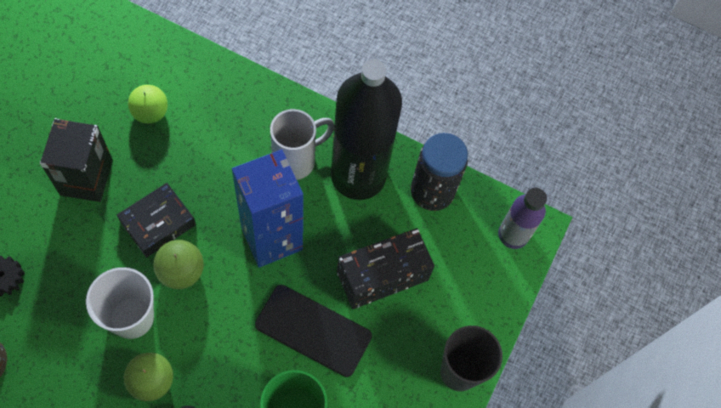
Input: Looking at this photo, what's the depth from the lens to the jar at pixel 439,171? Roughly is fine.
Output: The depth is 1.3 metres.
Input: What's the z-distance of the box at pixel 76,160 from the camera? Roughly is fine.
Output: Estimated at 1.2 metres.
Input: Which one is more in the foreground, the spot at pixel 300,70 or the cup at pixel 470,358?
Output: That's the cup at pixel 470,358.
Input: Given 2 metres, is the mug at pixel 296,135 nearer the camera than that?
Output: Yes
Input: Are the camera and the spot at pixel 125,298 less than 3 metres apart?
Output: Yes
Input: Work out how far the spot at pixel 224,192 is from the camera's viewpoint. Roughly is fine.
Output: Around 1.4 metres.
